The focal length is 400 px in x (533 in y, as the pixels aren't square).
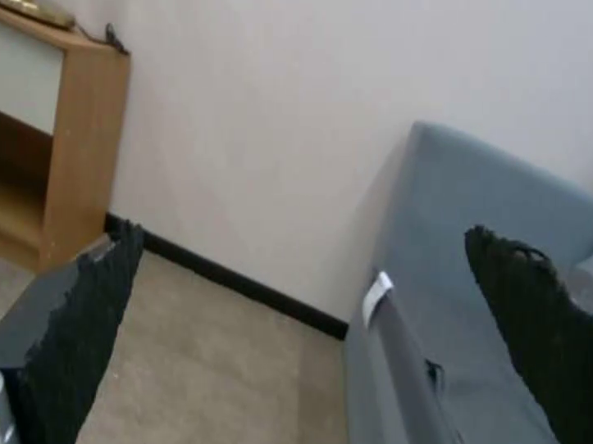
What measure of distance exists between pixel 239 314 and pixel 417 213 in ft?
1.804

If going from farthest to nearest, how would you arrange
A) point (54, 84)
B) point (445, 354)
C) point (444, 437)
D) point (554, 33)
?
point (554, 33)
point (54, 84)
point (445, 354)
point (444, 437)

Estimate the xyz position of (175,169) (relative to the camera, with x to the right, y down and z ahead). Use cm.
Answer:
(-38.1, -12.2, 123.5)

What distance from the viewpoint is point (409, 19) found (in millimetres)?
1138

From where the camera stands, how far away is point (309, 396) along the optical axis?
1012mm

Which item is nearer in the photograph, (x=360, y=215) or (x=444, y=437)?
(x=444, y=437)

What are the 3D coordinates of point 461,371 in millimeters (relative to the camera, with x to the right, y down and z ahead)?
(259, 178, 638)

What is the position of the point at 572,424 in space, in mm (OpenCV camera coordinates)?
(61, 34, 90)

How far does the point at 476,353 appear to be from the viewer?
742 mm

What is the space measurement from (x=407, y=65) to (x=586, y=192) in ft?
1.674

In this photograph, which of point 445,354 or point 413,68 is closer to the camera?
point 445,354

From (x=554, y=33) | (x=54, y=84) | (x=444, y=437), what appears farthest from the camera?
(x=554, y=33)

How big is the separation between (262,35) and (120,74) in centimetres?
41.3

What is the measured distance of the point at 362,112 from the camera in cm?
118.6

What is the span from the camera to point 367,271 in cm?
124.2

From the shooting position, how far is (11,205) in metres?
1.028

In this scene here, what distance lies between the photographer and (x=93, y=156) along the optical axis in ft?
3.538

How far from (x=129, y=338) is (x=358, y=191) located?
0.714 meters

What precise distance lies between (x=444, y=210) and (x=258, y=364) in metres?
0.570

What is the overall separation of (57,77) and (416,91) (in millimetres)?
924

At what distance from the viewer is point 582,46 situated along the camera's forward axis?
112.5cm

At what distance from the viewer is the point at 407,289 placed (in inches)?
35.74
